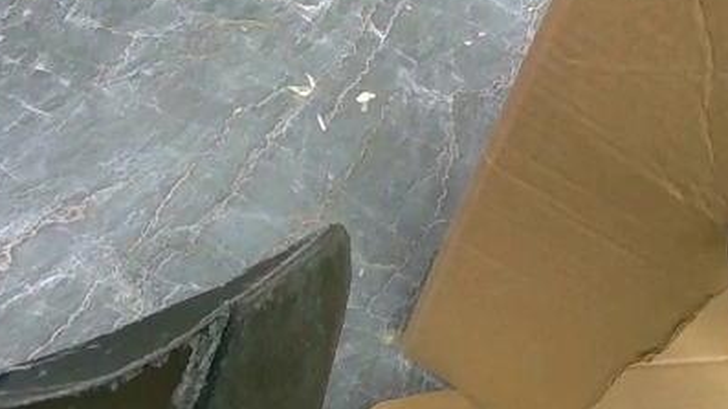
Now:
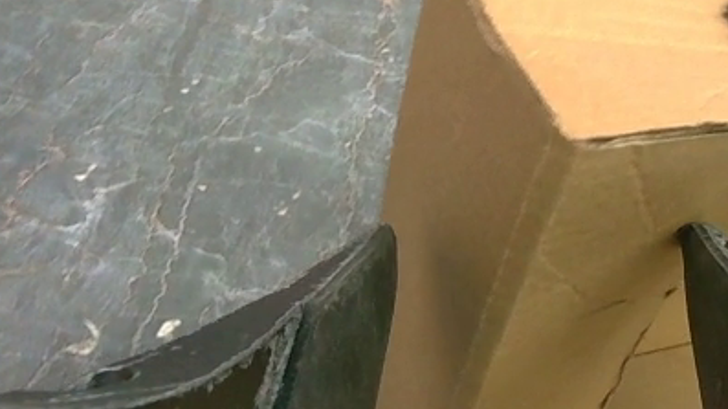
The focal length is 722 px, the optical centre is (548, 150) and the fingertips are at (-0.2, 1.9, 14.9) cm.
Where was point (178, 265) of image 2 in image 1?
[380, 56]
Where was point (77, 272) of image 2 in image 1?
[307, 38]
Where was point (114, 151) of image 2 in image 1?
out of view
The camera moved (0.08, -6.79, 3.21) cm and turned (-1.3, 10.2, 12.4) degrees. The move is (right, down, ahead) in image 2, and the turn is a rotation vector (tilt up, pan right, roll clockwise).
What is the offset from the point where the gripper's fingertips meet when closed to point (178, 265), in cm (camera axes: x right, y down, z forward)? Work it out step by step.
Match in image 1: (380, 56)
Lens distortion: small
With the camera's turn undone = (380, 56) rotated by (1.3, -10.2, -12.4) degrees = (218, 88)
Shift in y = 88 - 265 = -177 px
Pixels from centre = 88 - 150 = -62 px
Depth = (focal length × move down - pixels from centre × move ahead) / shift = (722 × (-6.79) - (-62) × 3.21) / (-177) = (-4902.38 - (-199.02)) / (-177) = -4703.36 / (-177) = 26.6 cm
Right of the camera = (x - centre x) × depth / focal length = (178 - 548) × 26.6 / 722 = -13.6 cm
Down from the camera = (y - centre y) × depth / focal length = (265 - 150) × 26.6 / 722 = 4.2 cm
From the fingertips = (right, down, depth) - fingertips = (-13.6, 4.2, 26.6) - (-0.2, 1.9, 14.9) = (-13.4, 2.3, 11.7) cm
Between the fingers? no
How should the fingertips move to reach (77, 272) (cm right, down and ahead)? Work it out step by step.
Match in image 1: (307, 38)
Lens distortion: small
With the camera's turn undone = (307, 38) rotated by (1.3, -10.2, -12.4) degrees = (131, 85)
Shift in y = 85 - 272 = -187 px
Pixels from centre = 85 - 150 = -65 px
Depth = (focal length × move down - pixels from centre × move ahead) / shift = (722 × (-6.79) - (-65) × 3.21) / (-187) = (-4902.38 - (-208.65)) / (-187) = -4693.73 / (-187) = 25.1 cm
Right of the camera ≈ -16.6 cm
Down from the camera ≈ 4.3 cm
From the fingertips = (right, down, depth) - fingertips = (-16.6, 4.3, 25.1) - (-0.2, 1.9, 14.9) = (-16.4, 2.4, 10.2) cm
Between the fingers? no
